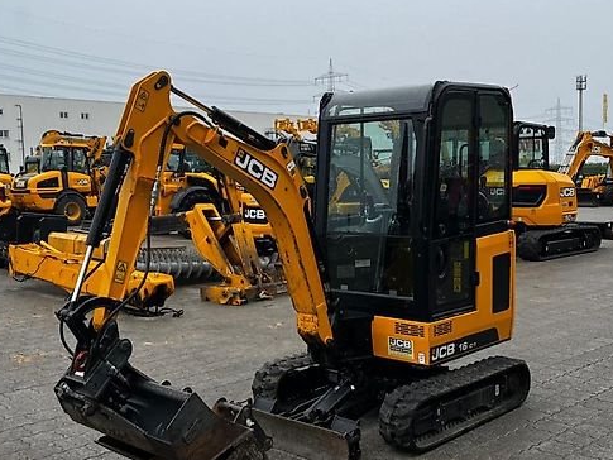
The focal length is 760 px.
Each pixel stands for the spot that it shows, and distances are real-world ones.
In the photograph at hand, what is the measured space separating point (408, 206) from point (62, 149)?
18.0 m

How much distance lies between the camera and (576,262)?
14.8 m

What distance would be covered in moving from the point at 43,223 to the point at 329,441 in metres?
9.06

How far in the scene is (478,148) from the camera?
5416mm

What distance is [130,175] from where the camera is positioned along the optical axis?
13.8 feet

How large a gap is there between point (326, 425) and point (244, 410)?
0.83 m

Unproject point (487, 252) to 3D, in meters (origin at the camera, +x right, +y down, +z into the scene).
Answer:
(1.33, 0.16, 5.60)

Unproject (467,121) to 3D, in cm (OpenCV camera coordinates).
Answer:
(112, -76, 535)

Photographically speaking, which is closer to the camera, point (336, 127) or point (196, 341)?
point (336, 127)

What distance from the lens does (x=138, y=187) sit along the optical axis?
4.20 metres

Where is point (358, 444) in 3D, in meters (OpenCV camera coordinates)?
(0.33, 1.35, 4.77)

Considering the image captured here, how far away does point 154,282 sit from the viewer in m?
9.09

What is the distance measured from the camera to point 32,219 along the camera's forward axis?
1271cm

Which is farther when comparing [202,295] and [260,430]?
[202,295]

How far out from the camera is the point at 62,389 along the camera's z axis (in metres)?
3.98

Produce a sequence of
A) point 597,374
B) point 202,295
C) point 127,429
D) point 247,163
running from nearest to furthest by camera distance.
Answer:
point 127,429, point 247,163, point 597,374, point 202,295

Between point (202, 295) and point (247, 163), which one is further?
point (202, 295)

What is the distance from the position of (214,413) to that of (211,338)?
14.5ft

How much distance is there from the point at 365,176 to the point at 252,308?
5.20 metres

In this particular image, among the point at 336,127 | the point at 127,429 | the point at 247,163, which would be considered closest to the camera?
the point at 127,429

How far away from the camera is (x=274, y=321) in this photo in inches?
369

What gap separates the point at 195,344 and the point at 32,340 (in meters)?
1.87

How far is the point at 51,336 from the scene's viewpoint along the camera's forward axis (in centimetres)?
870
